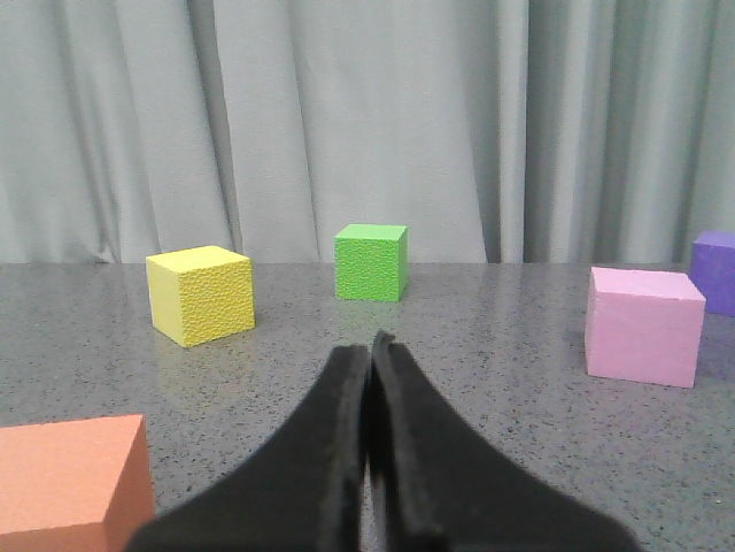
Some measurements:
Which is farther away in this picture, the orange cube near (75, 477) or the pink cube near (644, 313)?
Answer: the pink cube
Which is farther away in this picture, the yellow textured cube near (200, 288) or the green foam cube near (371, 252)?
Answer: the green foam cube
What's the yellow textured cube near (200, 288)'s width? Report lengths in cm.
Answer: around 8.3 cm
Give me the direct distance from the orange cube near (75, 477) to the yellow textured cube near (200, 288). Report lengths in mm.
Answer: around 252 mm
